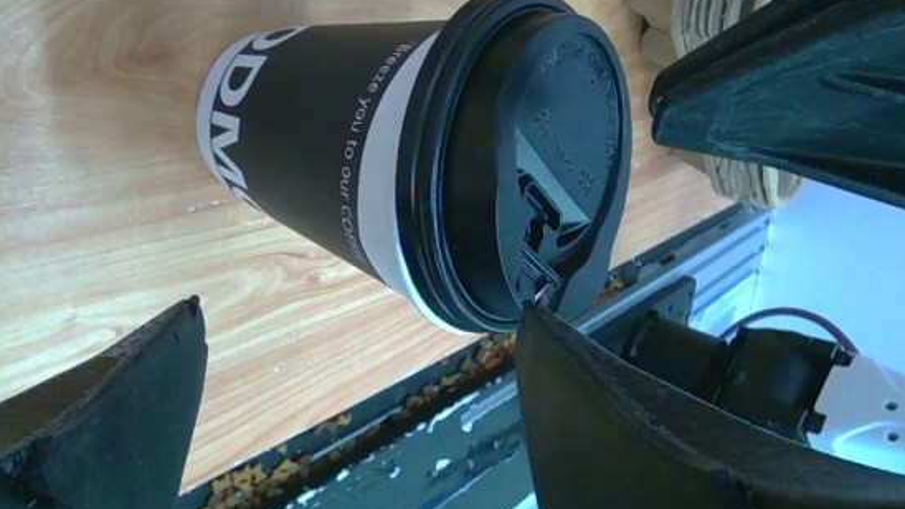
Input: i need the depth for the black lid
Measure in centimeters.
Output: approximately 17.1 cm
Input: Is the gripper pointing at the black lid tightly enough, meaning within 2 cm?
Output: no
